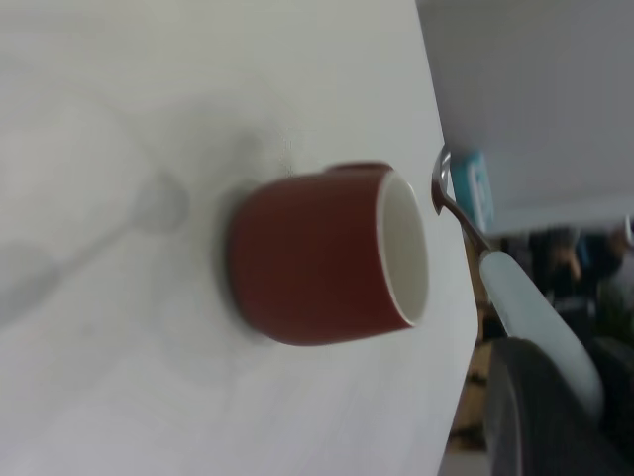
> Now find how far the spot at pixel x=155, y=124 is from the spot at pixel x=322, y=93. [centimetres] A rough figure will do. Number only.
19
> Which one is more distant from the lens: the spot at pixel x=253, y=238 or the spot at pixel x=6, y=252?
spot at pixel x=253, y=238
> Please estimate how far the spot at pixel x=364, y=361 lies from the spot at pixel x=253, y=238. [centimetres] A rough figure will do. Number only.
20
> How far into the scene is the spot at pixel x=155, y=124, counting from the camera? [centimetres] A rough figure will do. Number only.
28
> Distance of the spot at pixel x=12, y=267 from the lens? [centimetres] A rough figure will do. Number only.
21
